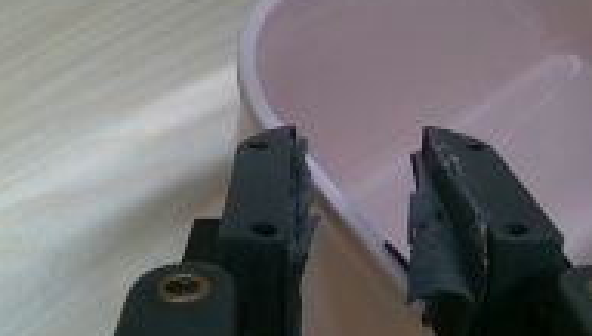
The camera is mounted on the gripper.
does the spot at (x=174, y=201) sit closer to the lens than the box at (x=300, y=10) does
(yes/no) no
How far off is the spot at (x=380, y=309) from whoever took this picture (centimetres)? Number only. 9.8
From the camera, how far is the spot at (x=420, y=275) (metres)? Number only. 0.082
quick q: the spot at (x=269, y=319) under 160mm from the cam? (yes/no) yes
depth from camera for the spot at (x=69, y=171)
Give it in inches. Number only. 9.3
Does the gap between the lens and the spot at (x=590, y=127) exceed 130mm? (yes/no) yes
